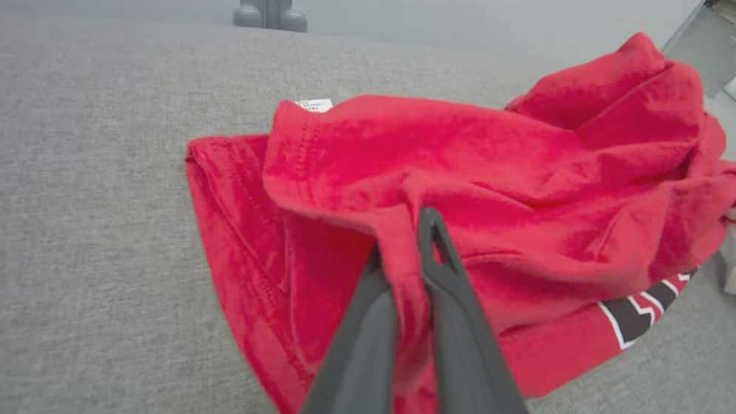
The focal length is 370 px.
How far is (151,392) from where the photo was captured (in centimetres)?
11.8

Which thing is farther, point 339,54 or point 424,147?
point 339,54

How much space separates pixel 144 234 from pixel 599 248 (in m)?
0.185

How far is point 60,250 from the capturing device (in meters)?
0.139

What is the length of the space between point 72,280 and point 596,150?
259mm

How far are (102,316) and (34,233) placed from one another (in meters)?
0.045

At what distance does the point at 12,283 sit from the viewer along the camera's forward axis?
0.424 feet

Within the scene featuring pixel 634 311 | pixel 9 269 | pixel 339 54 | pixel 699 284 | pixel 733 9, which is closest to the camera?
pixel 9 269

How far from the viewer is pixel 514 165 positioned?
19.4 cm

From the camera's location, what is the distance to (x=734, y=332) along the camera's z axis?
0.182 metres

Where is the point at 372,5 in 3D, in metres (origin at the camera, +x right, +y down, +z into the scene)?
(0.009, -0.332, 0.589)

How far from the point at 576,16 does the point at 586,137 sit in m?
0.687

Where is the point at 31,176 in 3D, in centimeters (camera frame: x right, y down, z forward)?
(-13.7, -1.3, 15.5)

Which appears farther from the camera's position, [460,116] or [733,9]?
[733,9]

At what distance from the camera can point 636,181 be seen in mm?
185

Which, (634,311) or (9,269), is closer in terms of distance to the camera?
(9,269)

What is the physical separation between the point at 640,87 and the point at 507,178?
9.2cm

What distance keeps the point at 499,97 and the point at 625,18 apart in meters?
0.756

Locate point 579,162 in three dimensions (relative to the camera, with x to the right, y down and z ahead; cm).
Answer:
(12.0, -2.6, 19.5)

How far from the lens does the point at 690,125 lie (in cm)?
17.5

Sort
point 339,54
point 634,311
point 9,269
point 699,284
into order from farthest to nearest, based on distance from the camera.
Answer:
point 339,54, point 699,284, point 634,311, point 9,269

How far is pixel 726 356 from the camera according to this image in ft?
0.559

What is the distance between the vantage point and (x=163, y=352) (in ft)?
0.411
